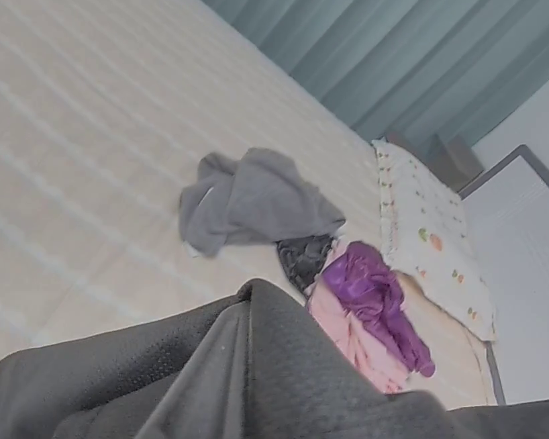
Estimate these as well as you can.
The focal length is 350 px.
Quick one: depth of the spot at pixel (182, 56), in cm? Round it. 77 cm.
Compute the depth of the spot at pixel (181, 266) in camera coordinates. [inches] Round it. 18 in.
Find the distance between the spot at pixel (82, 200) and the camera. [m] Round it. 0.41 m.
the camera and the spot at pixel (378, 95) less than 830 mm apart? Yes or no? No.
